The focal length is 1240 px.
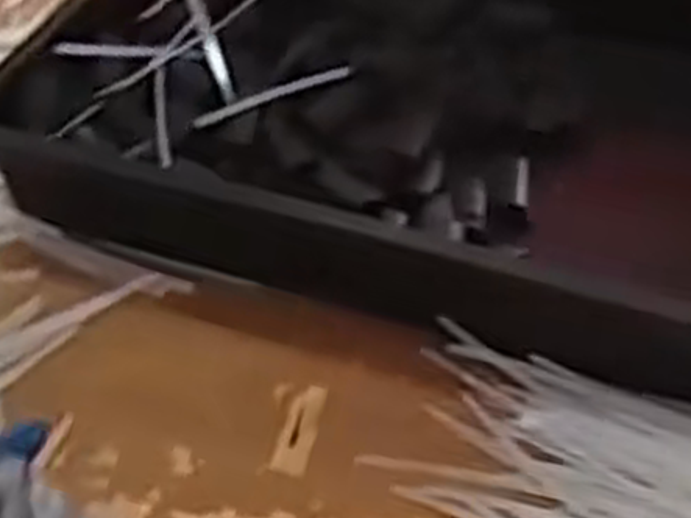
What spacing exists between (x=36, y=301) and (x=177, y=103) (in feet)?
0.352

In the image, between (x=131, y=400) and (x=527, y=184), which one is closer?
(x=131, y=400)

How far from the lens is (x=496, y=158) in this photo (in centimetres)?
56.8

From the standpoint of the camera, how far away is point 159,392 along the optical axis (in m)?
0.509

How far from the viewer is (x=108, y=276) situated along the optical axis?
551 mm

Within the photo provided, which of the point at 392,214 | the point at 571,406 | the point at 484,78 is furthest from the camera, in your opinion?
the point at 484,78

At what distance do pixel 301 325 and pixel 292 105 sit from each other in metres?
0.112

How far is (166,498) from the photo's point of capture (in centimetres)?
47.6

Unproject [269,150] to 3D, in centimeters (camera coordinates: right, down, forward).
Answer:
(-3.4, -4.8, 55.6)

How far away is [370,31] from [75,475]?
0.843ft

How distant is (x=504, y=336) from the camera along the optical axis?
1.618ft

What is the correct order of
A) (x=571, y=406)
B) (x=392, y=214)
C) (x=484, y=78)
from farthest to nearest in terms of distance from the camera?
(x=484, y=78), (x=392, y=214), (x=571, y=406)

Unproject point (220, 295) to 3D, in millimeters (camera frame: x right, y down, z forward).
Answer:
(-53, 15, 543)

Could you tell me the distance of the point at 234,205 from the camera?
1.758 ft

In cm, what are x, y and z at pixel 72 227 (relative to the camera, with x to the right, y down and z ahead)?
(-12.1, -1.5, 56.8)

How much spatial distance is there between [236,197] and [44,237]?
0.309 feet

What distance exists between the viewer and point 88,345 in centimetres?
52.6

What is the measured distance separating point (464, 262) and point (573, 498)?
0.105m

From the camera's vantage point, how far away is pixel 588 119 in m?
0.578

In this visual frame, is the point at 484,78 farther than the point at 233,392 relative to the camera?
Yes

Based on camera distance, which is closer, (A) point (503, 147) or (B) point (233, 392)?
(B) point (233, 392)

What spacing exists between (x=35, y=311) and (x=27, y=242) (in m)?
0.041

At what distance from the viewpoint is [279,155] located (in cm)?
55.4
